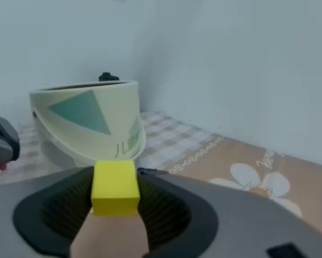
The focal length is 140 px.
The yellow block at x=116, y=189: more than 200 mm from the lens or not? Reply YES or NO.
NO
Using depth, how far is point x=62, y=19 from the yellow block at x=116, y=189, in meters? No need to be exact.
about 0.77 m
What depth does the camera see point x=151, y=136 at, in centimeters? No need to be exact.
about 45 cm
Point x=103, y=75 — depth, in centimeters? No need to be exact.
about 54 cm
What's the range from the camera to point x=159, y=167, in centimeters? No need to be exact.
about 31 cm
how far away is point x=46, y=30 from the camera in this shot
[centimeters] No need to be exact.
about 37 cm
